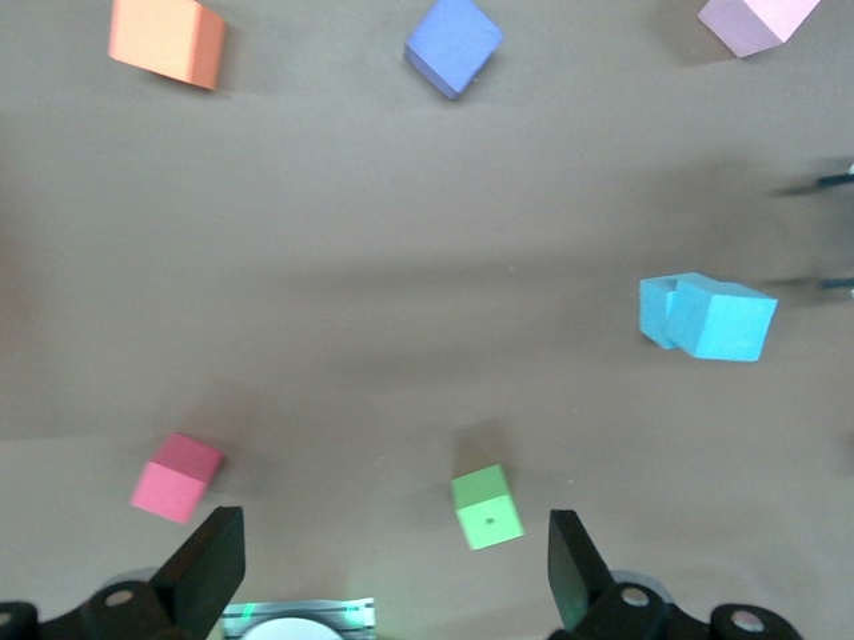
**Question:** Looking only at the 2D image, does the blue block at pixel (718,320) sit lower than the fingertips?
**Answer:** No.

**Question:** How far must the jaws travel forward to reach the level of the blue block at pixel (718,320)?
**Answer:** Looking down the gripper's axis, the fingertips are behind the blue block at pixel (718,320) by 29.0 centimeters.

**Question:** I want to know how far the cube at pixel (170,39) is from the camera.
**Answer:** From the viewpoint of this photo, the cube at pixel (170,39) is 40.4 centimeters away.

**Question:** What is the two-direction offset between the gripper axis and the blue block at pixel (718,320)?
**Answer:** To point right at the blue block at pixel (718,320), I need to shift 26.1 centimeters right and 4.2 centimeters up.

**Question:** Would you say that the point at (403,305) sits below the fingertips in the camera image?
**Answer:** No.

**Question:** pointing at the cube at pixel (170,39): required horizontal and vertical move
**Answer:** The lateral and vertical move bringing the gripper in line with the cube at pixel (170,39) is 19.6 centimeters left and 26.6 centimeters up.

